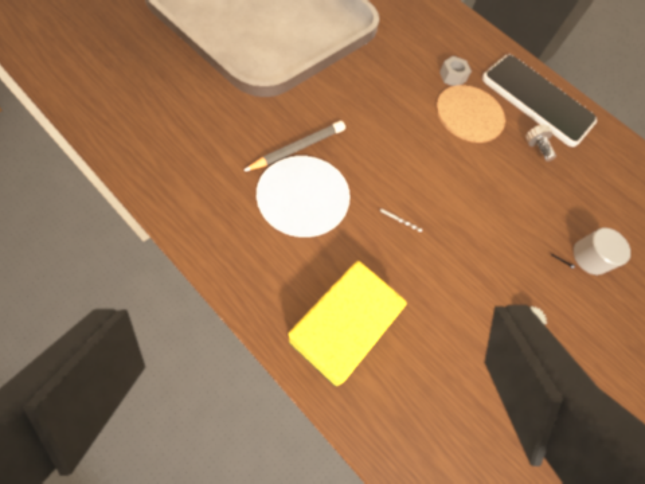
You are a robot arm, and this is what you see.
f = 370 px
Would the sponge at <346, 323> be farther from the viewpoint than pixel <270, 293>?

No

Would the nut at <454, 66> be farther from the viewpoint than the coaster at <303, 196>?

Yes

Would pixel <69, 249> be farther from the viewpoint than the bolt at <540, 140>?

Yes

Would the cylinder at <601, 252> be farther from the viewpoint than pixel <329, 339>?

Yes

Would the pencil at <297, 145> be farther from the viewpoint than pixel <245, 389>?

No

Would pixel <505, 284> be farther from the viewpoint than pixel <313, 335>?

Yes

What's the camera depth reading for pixel <442, 79>? (Unit: inches)

That's 18.5 inches.

How far is the sponge at <346, 323> located from the coaster at <303, 196>? (Unit: inches)

Approximately 5.6 inches.

